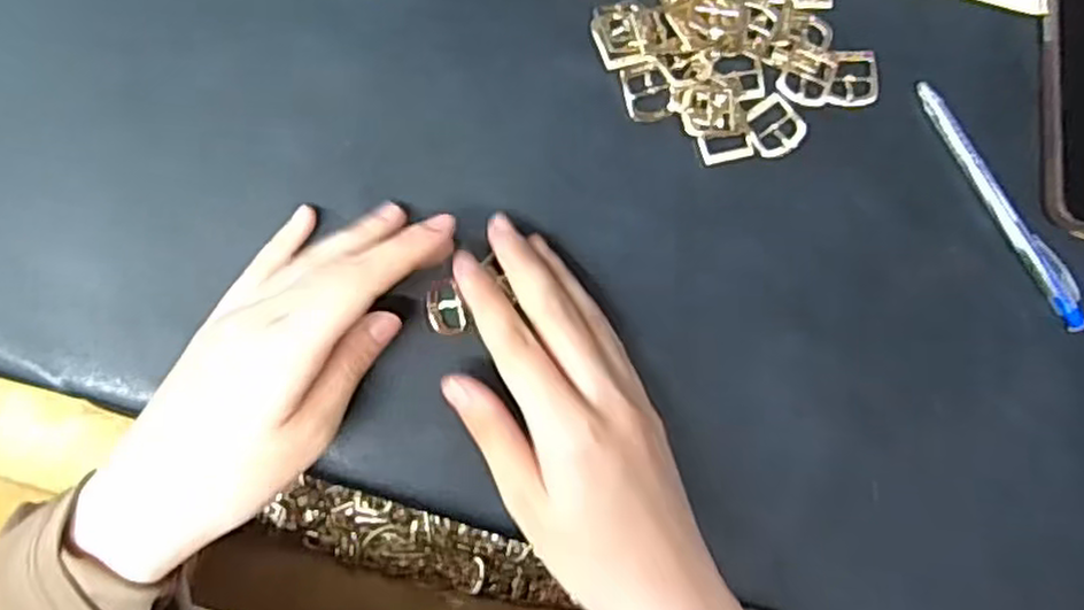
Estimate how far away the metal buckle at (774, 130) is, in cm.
38.9
